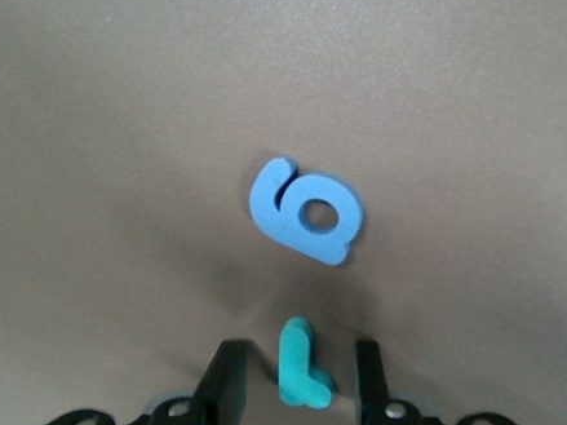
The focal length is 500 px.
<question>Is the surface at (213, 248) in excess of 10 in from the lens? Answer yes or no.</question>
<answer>no</answer>
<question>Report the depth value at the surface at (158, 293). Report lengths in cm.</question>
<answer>16.6</answer>
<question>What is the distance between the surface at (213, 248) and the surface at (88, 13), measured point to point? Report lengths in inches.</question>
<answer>3.2</answer>
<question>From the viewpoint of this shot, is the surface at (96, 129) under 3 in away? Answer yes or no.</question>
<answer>no</answer>
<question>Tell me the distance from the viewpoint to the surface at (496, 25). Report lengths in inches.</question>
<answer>5.2</answer>
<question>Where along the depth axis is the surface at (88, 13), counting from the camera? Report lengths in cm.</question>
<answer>15.3</answer>
